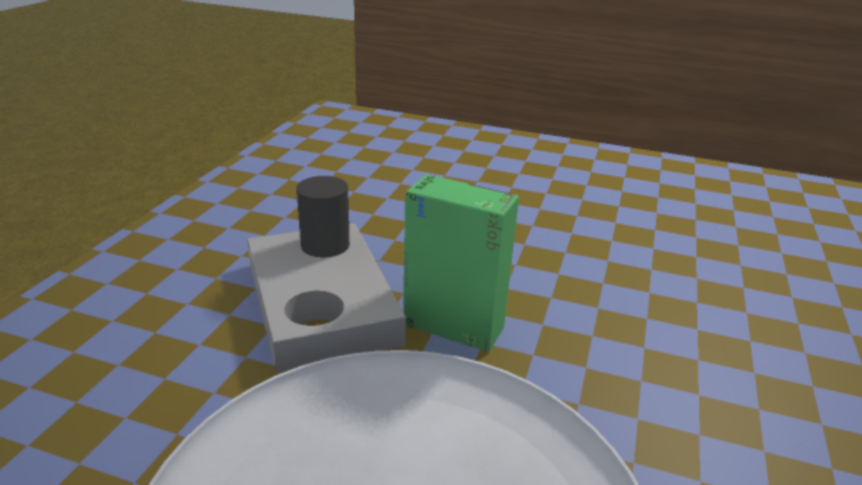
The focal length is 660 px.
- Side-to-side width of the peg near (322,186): 0.04 m
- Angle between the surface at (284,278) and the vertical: 90 deg
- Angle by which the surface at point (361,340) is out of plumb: 0 deg
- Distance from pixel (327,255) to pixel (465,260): 0.12 m
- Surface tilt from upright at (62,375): 90 deg
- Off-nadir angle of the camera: 59 deg
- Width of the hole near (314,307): 0.04 m
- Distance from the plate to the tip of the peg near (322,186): 0.05 m
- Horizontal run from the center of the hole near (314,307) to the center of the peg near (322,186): 0.08 m
